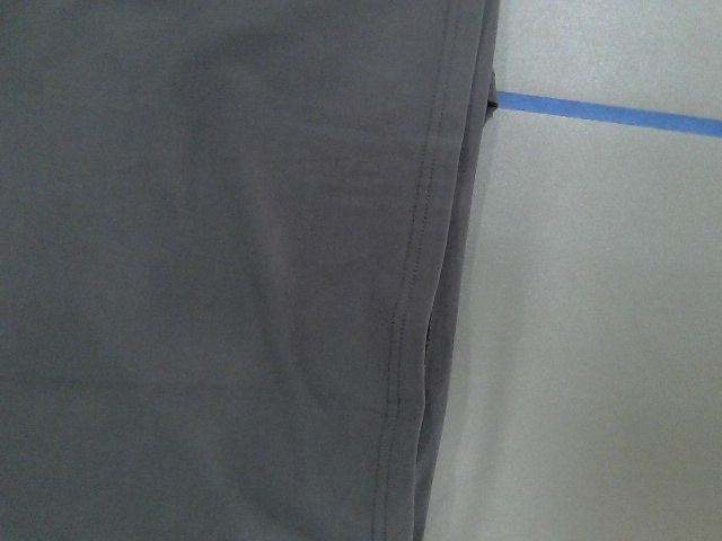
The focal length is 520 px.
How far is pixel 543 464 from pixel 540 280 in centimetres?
9.9

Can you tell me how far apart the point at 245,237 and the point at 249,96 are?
85mm

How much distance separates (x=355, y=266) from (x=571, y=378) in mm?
132

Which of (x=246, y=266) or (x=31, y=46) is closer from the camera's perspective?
(x=246, y=266)

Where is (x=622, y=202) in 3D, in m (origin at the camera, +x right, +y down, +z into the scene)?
(0.145, -0.037, 0.292)

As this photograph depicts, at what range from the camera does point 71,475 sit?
287 millimetres

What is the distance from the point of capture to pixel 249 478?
0.281 metres

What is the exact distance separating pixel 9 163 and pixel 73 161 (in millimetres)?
41

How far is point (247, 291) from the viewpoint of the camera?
0.295 m

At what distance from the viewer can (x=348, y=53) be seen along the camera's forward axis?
0.309 m

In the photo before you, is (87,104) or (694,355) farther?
(87,104)

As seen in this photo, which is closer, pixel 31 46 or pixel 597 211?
pixel 597 211

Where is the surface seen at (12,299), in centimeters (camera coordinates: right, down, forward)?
(-20.5, 1.8, 30.5)

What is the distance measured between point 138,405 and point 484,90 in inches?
10.35

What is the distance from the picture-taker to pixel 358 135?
30.2 centimetres

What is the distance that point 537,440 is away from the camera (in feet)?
0.916

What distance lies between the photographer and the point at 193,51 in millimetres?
317

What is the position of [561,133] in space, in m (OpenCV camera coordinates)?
(0.114, -0.077, 0.298)

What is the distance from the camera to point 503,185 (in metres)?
0.296

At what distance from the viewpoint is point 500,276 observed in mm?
290

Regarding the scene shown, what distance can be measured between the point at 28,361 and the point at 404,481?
0.223m
